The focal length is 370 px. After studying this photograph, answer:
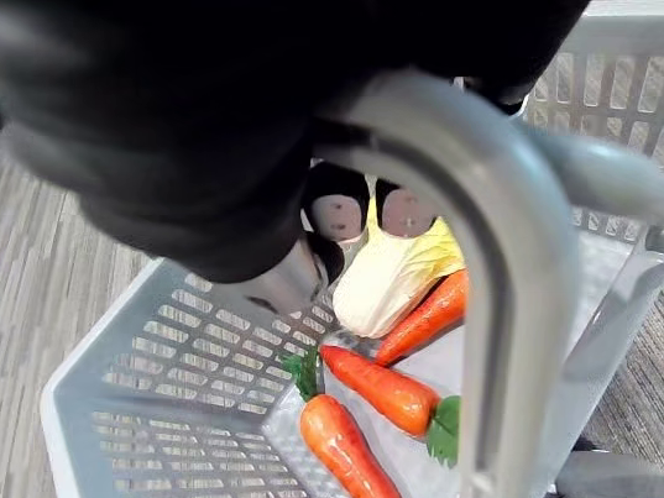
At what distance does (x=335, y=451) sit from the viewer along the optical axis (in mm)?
298

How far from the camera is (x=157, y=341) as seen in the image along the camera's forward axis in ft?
0.832

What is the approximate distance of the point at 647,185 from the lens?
0.083 meters

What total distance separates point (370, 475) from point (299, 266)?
0.850ft

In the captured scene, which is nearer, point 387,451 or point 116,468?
point 116,468

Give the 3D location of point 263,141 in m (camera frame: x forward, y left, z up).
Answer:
(0.061, 0.011, 0.018)

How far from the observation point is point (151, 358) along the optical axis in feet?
0.826

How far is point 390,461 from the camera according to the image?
30.7 centimetres

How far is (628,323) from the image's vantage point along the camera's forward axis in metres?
0.141

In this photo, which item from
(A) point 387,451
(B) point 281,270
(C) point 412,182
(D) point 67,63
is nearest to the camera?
(D) point 67,63

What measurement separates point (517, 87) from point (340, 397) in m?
0.313

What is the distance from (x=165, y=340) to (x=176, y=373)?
0.039 m

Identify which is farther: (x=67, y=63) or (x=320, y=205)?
(x=320, y=205)

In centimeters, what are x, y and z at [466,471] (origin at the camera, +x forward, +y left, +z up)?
(7.7, -2.8, -4.6)

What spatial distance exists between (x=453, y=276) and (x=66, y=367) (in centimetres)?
29.8

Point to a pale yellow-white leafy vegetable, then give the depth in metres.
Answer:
(388,281), 0.334 metres

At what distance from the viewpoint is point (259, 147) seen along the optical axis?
0.202 feet

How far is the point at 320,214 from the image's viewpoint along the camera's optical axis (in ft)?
0.334
